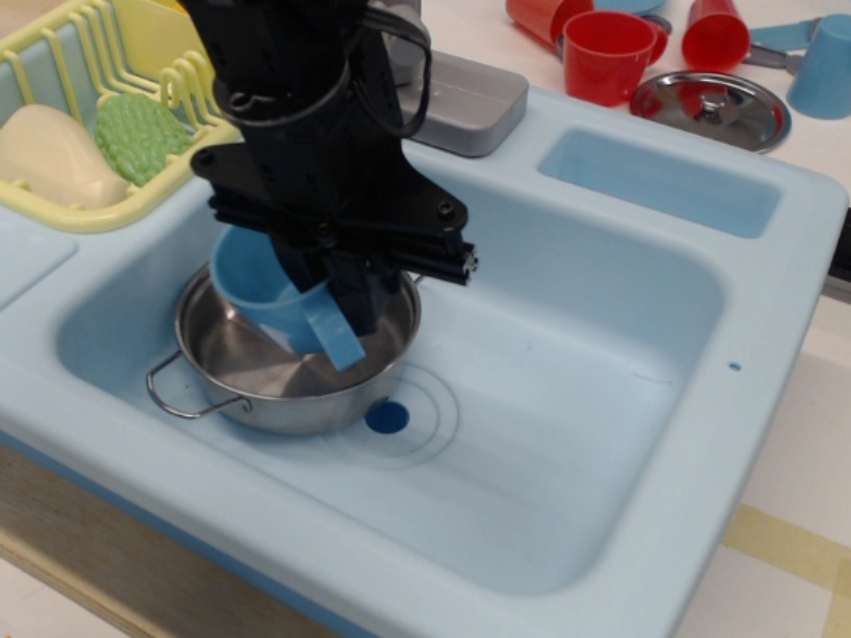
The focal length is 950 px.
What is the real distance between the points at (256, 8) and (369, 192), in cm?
7.5
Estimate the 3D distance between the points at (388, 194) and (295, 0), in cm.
7.0
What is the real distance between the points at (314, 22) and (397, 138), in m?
0.070
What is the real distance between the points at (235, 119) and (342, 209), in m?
0.047
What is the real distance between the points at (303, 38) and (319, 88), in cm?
1.4
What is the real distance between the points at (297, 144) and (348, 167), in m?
0.022
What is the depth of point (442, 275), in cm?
30.5
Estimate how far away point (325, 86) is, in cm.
26.1
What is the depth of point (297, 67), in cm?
25.3
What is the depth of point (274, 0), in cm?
23.7
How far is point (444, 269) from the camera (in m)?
0.302
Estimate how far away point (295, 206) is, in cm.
30.0
